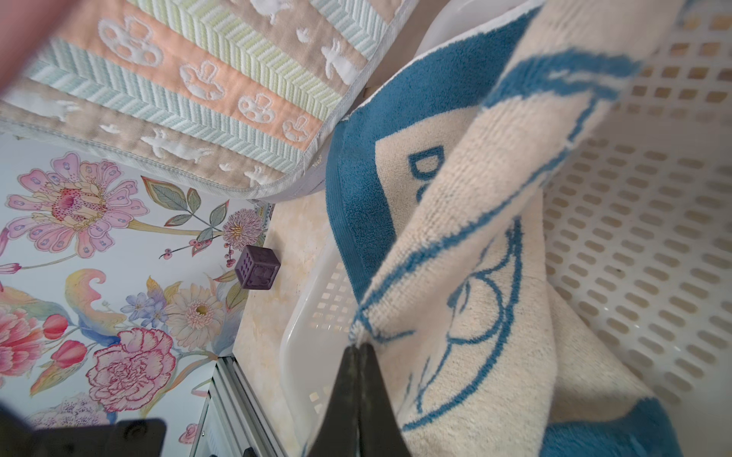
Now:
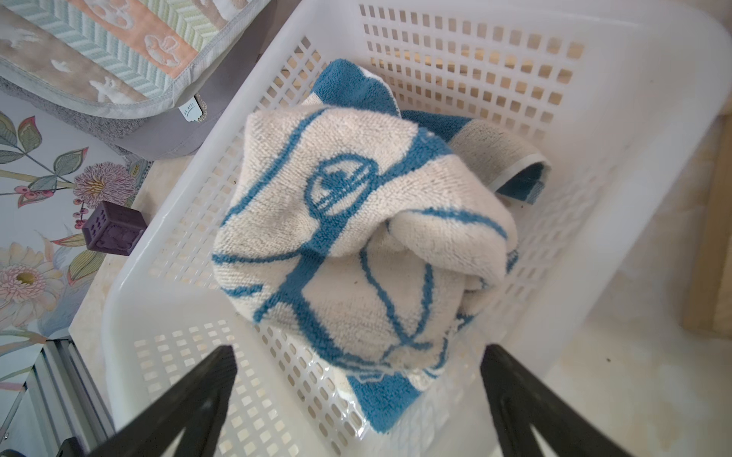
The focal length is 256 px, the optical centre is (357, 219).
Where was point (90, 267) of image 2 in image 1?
[239, 297]
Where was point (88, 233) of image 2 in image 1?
[240, 273]
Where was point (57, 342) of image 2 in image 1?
[224, 358]
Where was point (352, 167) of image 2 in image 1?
moved
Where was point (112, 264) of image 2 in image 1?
[257, 297]
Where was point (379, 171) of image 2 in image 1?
moved
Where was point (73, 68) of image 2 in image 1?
[233, 166]
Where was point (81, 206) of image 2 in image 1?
[229, 248]
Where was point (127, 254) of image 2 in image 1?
[267, 289]
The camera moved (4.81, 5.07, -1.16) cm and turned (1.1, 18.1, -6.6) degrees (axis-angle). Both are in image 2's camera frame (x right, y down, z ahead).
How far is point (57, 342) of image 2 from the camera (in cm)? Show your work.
Match in image 1: (224, 358)
Lens distortion: small, but non-square pixels can throw off triangulation
Depth by eye ≈ 48.2 cm
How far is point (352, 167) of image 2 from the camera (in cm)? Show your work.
Match in image 1: it moved, so can't triangulate
Depth by eye ≈ 11.3 cm
